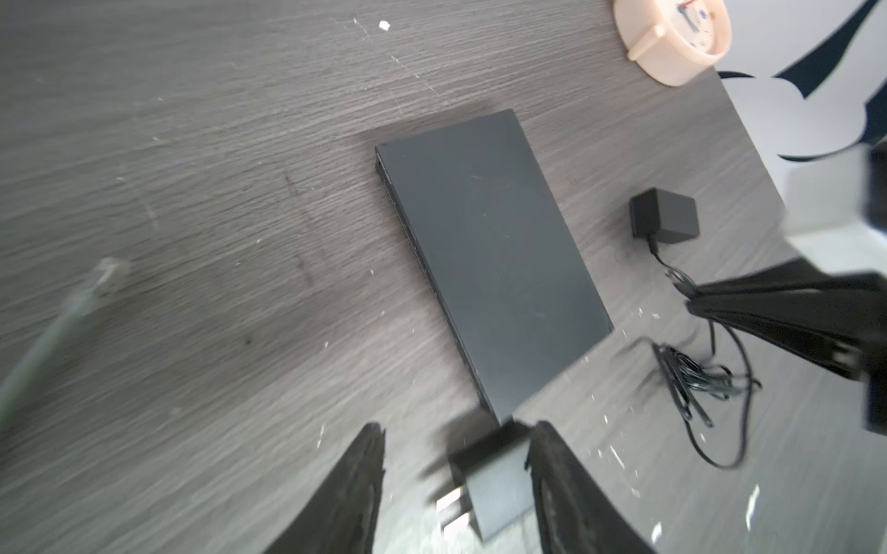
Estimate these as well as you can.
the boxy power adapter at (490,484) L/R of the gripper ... Right.
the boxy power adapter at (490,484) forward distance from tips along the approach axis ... 34 millimetres.
